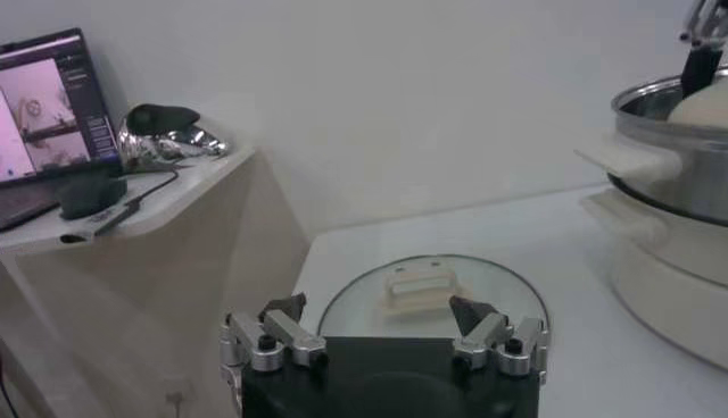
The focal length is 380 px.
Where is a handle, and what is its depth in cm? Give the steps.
Pixel: (626, 219)
Opposite edges: (590, 196), (662, 242)
Span in the image = √((662 − 590)² + (242 − 196)²) = 85 px
True span ≈ 7.8 cm
Depth = focal length × true span ÷ span in the image = 380 × 7.8 ÷ 85 = 34.9 cm
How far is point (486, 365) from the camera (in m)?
0.152
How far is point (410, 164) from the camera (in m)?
0.706
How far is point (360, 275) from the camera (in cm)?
59.0
